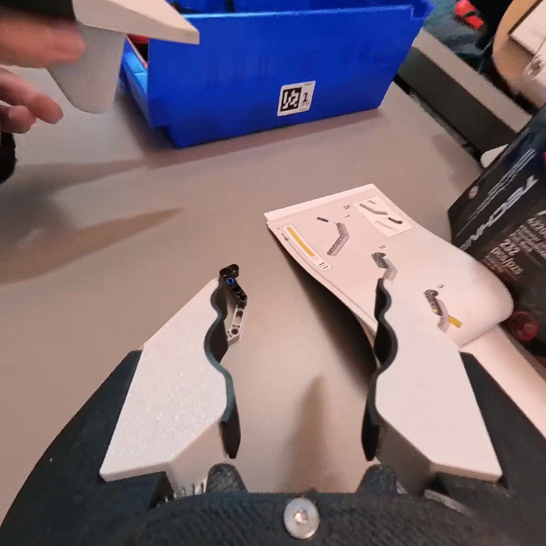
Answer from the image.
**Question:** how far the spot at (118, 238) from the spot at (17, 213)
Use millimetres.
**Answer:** The estimated distance from the spot at (17, 213) to the spot at (118, 238) is 75mm.

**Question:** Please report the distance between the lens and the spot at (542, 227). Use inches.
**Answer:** The camera sees the spot at (542, 227) at a depth of 7.4in.

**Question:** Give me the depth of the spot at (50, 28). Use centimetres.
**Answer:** In camera coordinates, the spot at (50, 28) has a depth of 15.7cm.

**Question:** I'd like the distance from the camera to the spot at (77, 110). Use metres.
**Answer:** From where the picture was taken, the spot at (77, 110) is about 0.334m away.

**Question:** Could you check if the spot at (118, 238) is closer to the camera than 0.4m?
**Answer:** yes

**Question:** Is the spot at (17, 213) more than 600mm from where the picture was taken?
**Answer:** no

